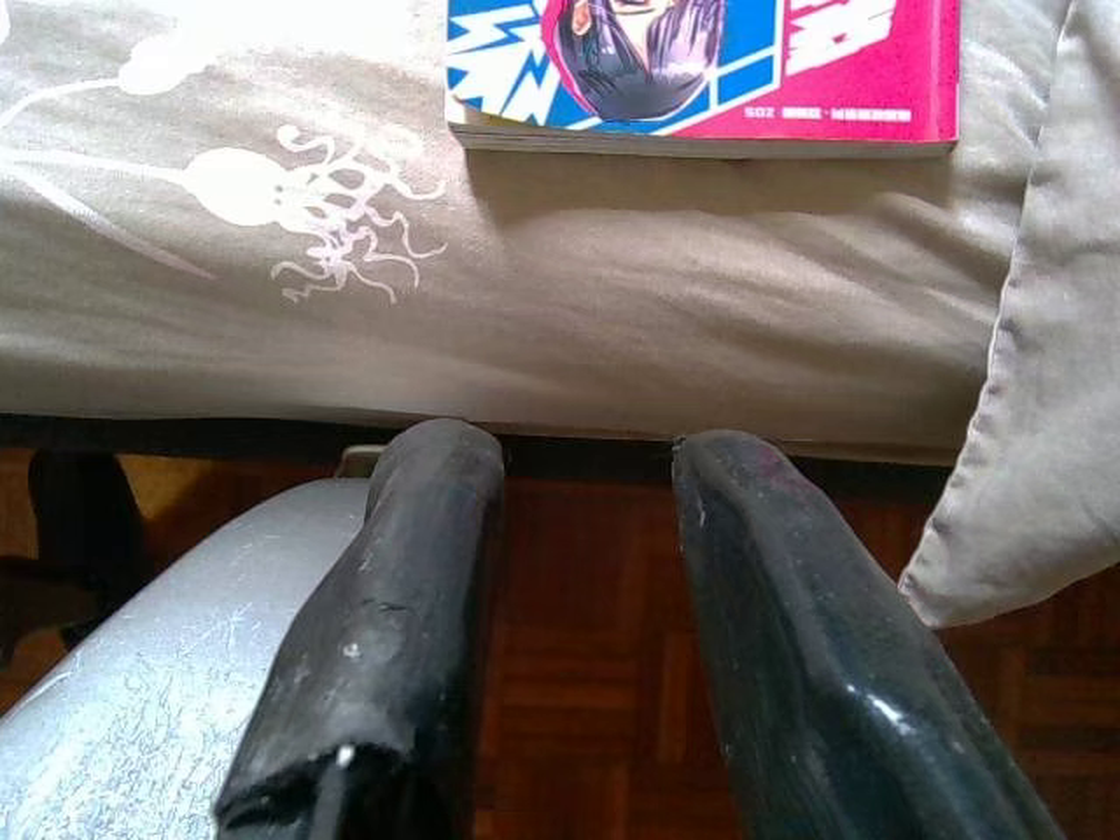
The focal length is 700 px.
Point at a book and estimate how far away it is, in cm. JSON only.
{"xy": [636, 77], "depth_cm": 20.0}
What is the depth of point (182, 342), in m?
0.235
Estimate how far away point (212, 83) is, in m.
0.203
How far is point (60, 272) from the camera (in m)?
0.218
